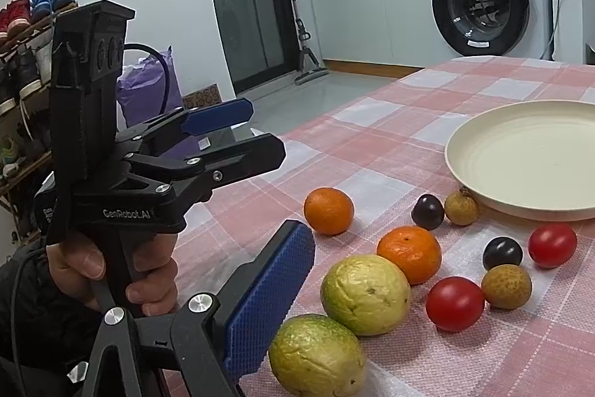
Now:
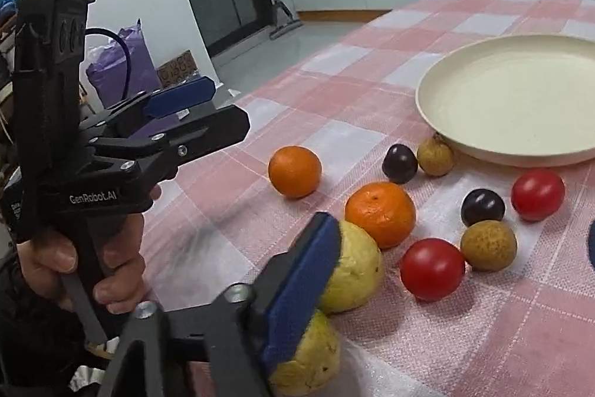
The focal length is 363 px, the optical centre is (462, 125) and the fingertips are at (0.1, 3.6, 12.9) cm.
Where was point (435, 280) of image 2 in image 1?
[457, 314]
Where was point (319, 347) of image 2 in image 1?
[352, 361]
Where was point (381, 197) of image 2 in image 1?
[412, 239]
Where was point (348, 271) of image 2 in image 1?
[381, 298]
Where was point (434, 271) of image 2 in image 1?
[456, 305]
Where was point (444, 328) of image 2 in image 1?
[463, 357]
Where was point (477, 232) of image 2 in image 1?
[498, 273]
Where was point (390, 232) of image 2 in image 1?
[418, 270]
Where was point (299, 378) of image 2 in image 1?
[328, 387]
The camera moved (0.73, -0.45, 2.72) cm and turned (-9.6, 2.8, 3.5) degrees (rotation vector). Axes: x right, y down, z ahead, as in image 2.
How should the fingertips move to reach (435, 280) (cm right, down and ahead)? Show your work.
In image 1: (457, 314)
Lens distortion: too large to triangulate
Estimated depth ~ 15.9 cm
Right of the camera ~ -1.3 cm
Down from the camera ~ 7.3 cm
From the fingertips = (right, down, depth) - fingertips = (-1.3, 7.3, 15.9) - (0.1, 3.6, 12.9) = (-1.4, 3.7, 3.0) cm
Would closing now pinch that exact spot? no
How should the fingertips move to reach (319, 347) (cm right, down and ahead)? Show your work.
In image 1: (352, 361)
Lens distortion: too large to triangulate
Estimated depth ~ 12.1 cm
Right of the camera ~ -5.9 cm
Down from the camera ~ 9.2 cm
From the fingertips = (right, down, depth) - fingertips = (-5.9, 9.2, 12.1) - (0.1, 3.6, 12.9) = (-6.0, 5.6, -0.8) cm
Would closing now pinch that exact spot? no
